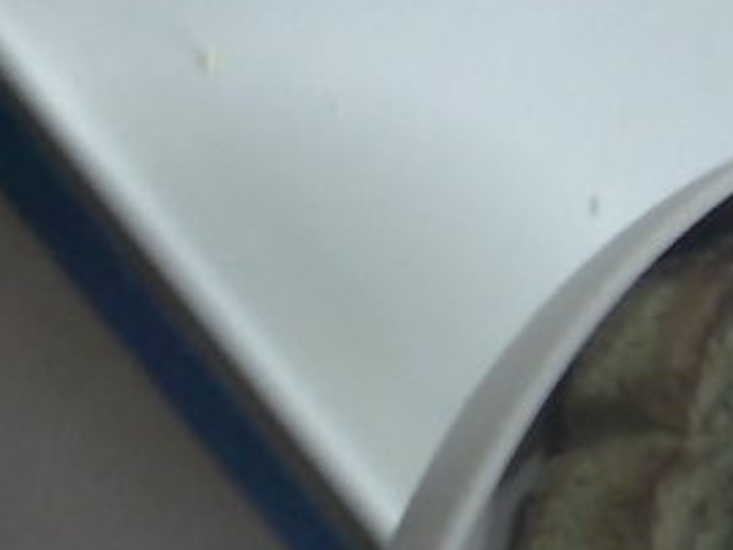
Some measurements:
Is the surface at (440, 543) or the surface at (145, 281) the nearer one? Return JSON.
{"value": "surface at (440, 543)"}
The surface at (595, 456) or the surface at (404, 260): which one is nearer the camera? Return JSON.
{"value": "surface at (595, 456)"}
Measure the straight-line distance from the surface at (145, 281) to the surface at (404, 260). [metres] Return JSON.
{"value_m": 0.052}
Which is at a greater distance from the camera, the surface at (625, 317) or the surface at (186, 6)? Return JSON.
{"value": "surface at (186, 6)"}
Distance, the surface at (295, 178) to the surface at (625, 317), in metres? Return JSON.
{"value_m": 0.091}
